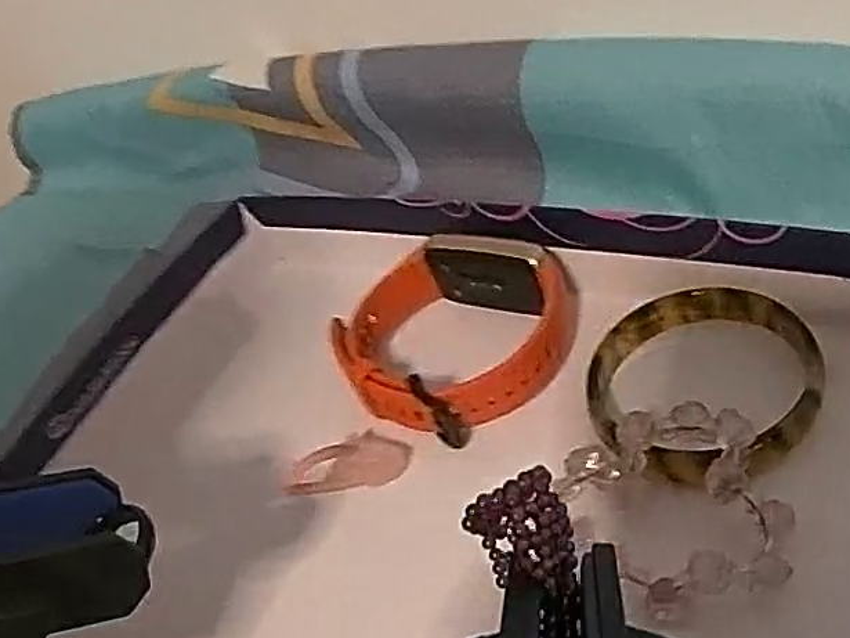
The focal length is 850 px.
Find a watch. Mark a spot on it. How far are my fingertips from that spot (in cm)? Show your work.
Where the fingertips would meet: at (559, 603), depth ~ 12.9 cm
Watch: at (466, 270), depth ~ 25.5 cm
Forward = object depth - fingertip depth = 25.5 - 12.9 = 12.6 cm
Right of the fingertips ~ -2.7 cm
Down from the fingertips ~ -6.6 cm
Distance = sqrt(forward**2 + right**2 + down**2) = sqrt(12.6**2 + (-2.7)**2 + (-6.6)**2) = 14.5 cm
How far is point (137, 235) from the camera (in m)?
0.38
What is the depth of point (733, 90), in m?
0.27
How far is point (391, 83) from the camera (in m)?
0.33
